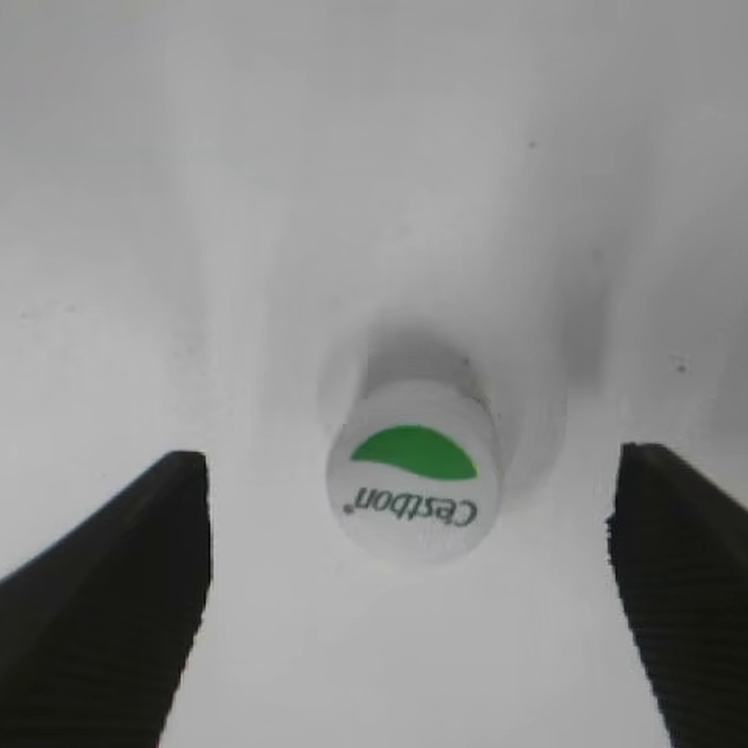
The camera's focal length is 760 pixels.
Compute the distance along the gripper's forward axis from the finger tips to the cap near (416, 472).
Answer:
0.7 cm.
